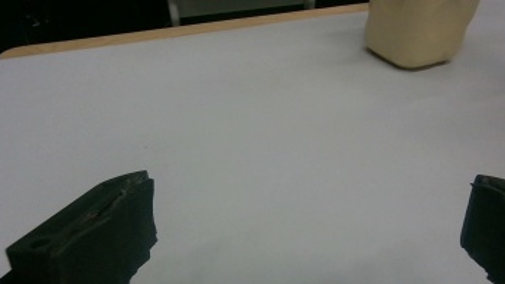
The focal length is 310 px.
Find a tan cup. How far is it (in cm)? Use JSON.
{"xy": [419, 32], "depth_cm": 29.3}
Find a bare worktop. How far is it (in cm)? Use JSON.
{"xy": [274, 180], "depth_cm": 20.4}
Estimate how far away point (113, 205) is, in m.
0.069
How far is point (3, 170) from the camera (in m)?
0.206
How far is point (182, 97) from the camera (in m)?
0.278
